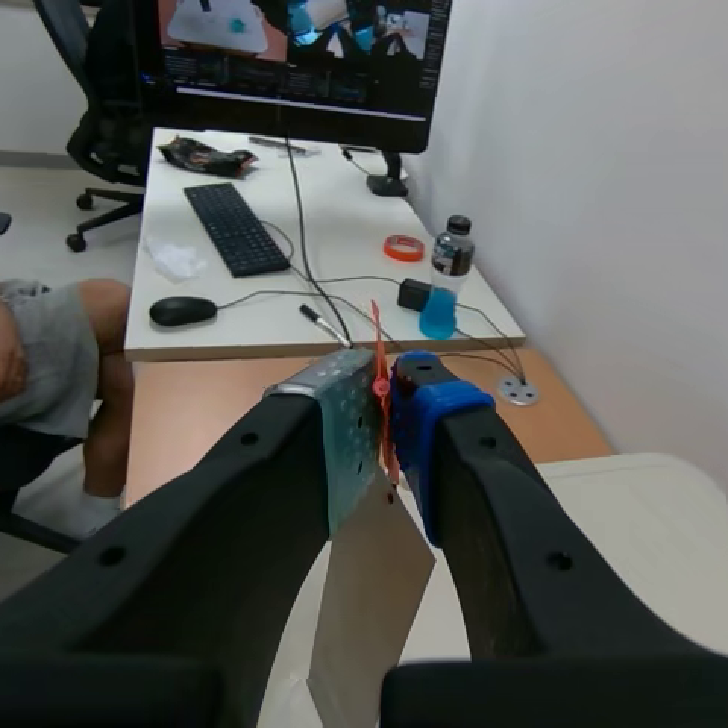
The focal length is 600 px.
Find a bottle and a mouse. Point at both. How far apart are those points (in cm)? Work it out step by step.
Bottle: at (454, 251), depth ≈ 98.4 cm
Mouse: at (181, 310), depth ≈ 97.2 cm
Offset across the image ≈ 45.9 cm
Depth offset = 98.4 − 97.2 = 1.2 cm
Distance = √(offset across the image² + depth offset²) = √(45.9² + 1.2²) = 45.9 cm
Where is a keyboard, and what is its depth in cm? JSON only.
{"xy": [247, 249], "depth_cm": 118.5}
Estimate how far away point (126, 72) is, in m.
2.06
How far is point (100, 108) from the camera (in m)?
2.12
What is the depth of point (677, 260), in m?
0.80
